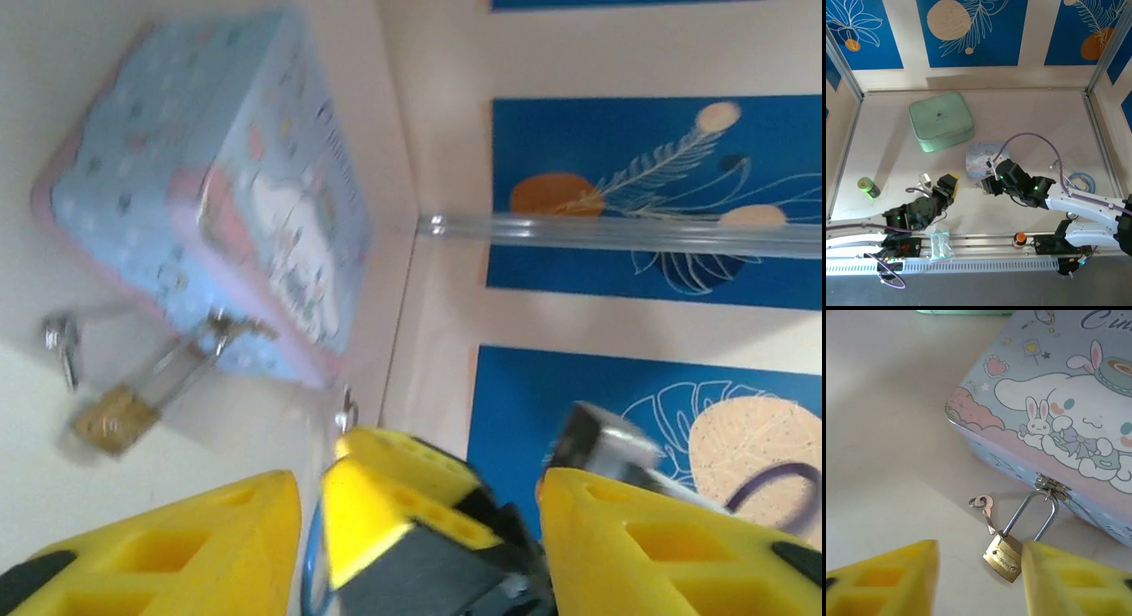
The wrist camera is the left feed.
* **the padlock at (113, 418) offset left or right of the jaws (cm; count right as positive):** -13.1
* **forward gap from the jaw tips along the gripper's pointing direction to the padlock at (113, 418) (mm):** 104
